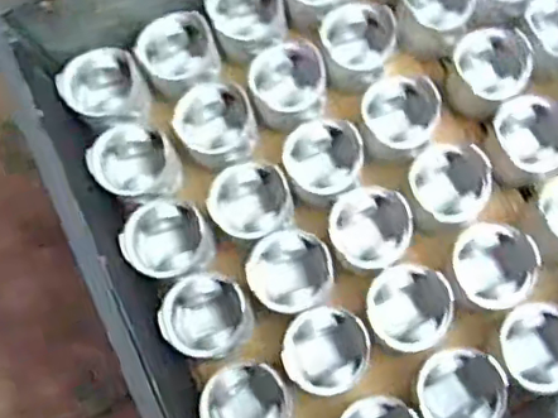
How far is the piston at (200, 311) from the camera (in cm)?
90.8
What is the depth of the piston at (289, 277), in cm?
92.2
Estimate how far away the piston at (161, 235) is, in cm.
94.6
